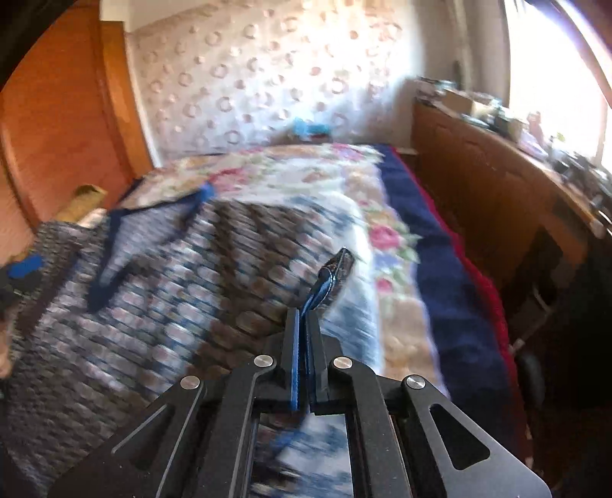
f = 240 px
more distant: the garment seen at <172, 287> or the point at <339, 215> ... the point at <339, 215>
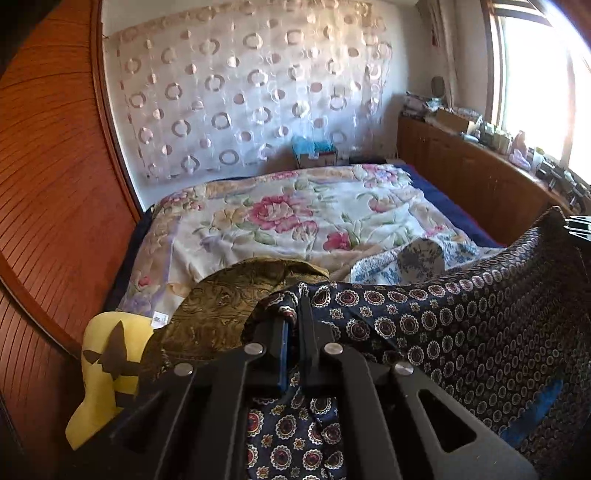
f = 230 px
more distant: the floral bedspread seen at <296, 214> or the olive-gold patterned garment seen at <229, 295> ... the floral bedspread
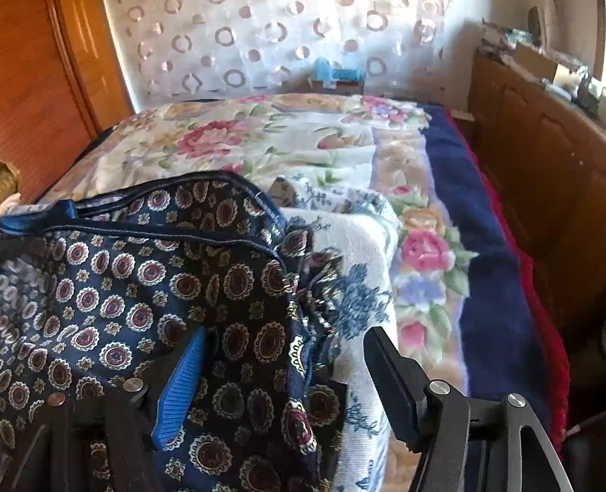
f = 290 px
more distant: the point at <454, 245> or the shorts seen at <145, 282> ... the point at <454, 245>
